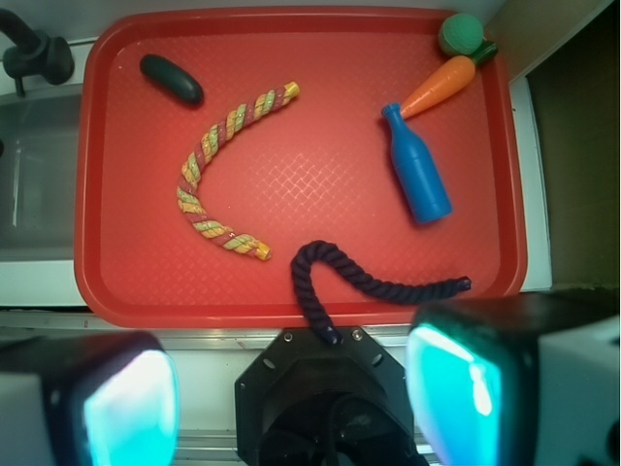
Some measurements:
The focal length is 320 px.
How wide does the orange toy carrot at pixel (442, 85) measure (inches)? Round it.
1
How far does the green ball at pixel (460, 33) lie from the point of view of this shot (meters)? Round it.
0.27
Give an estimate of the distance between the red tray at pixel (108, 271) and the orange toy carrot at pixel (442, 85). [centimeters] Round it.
34
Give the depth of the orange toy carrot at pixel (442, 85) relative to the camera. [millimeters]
277
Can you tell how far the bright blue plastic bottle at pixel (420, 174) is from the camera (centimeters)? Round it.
26
